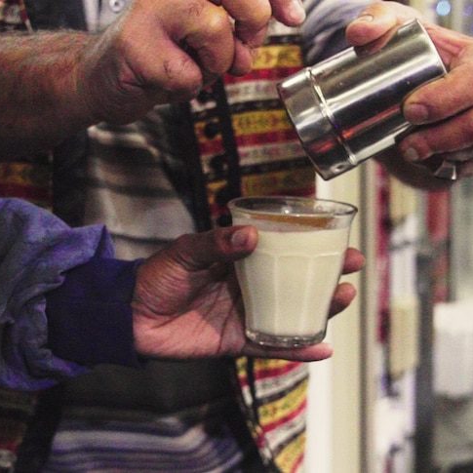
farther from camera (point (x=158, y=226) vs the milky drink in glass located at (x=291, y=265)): point (x=158, y=226)
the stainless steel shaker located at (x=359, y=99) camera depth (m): 0.76
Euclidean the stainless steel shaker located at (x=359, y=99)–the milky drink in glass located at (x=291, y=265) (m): 0.11
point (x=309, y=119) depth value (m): 0.76
